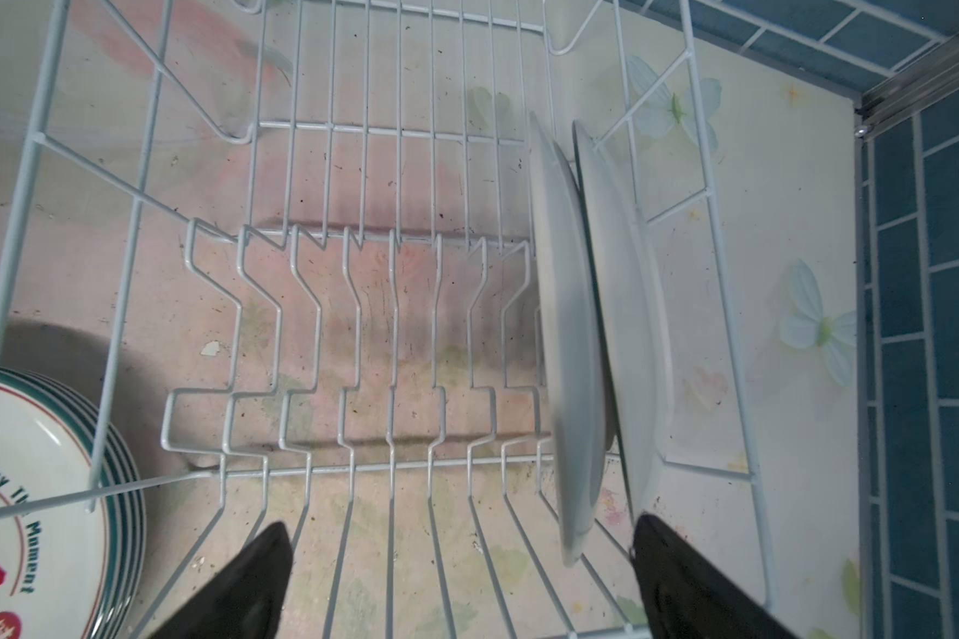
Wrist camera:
Of the dish rack at pixel (490, 30) and the pale plate at pixel (570, 341), the one the claw is nearest to is the pale plate.
